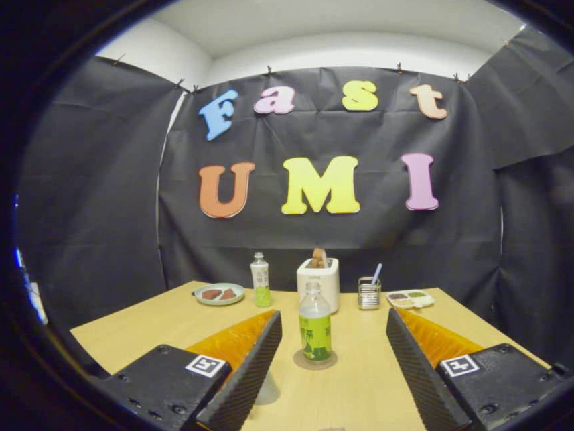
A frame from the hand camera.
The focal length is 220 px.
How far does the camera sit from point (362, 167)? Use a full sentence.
The camera sees point (362, 167) at a depth of 36.0 inches.
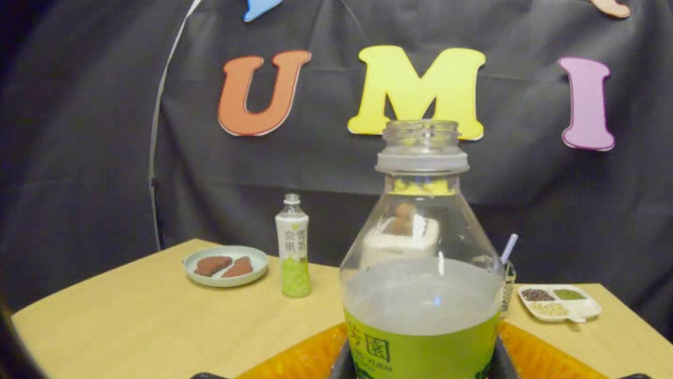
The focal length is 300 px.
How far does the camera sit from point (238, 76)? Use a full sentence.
The camera sees point (238, 76) at a depth of 34.4 inches.
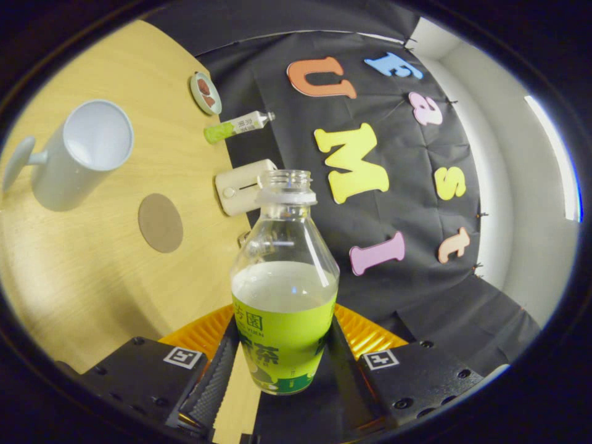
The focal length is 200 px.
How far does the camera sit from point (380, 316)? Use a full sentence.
The camera sees point (380, 316) at a depth of 34.2 inches.
